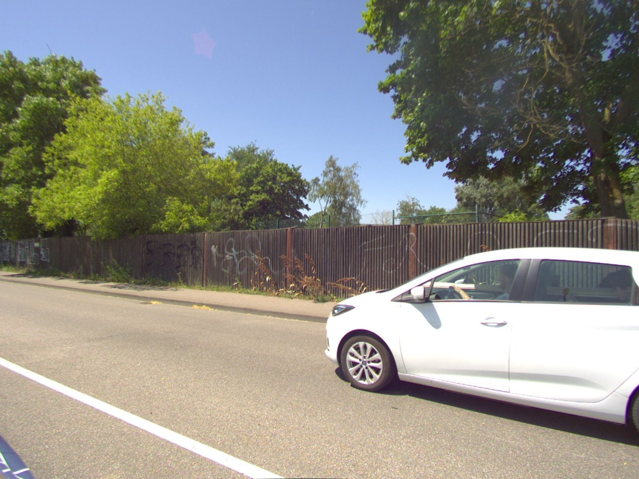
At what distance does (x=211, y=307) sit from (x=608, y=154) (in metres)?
15.3

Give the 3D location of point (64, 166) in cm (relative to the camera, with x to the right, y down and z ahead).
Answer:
(-1364, -382, 2079)

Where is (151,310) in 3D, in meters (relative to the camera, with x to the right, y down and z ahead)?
(-4.53, 1.85, 10.55)

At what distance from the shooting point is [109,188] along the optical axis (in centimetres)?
1423

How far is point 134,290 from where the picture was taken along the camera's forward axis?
14.5 meters

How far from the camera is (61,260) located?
2113cm

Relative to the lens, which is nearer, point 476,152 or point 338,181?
point 476,152

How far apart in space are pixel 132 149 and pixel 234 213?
39945 millimetres

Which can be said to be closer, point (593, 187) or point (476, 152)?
point (476, 152)

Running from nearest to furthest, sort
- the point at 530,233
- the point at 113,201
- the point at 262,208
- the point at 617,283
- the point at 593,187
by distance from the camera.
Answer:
1. the point at 617,283
2. the point at 530,233
3. the point at 113,201
4. the point at 593,187
5. the point at 262,208

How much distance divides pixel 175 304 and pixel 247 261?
2.85 m

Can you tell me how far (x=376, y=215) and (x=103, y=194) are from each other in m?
10.3

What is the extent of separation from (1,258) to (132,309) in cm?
2419

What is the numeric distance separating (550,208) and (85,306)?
21.0m

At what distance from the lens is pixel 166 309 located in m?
10.7

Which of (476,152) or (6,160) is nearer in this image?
(476,152)

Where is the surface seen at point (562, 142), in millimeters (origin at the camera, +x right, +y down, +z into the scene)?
(9267, -3610, 15610)

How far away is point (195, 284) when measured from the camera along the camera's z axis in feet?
48.5

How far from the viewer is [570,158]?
51.9 ft

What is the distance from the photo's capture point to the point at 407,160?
1620 centimetres

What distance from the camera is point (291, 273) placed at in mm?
12188

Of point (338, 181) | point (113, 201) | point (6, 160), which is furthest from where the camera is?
point (338, 181)

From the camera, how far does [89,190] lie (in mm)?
15989
